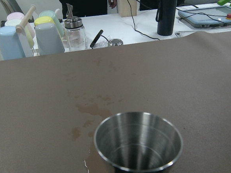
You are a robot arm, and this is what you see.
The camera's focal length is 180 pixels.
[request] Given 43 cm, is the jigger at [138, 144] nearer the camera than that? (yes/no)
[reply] yes
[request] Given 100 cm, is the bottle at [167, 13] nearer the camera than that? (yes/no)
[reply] yes
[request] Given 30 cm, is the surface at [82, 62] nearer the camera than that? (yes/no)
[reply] no
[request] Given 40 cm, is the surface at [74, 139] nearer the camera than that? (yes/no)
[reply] yes
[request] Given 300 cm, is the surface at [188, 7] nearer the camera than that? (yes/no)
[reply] yes
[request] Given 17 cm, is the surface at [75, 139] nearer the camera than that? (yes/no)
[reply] no
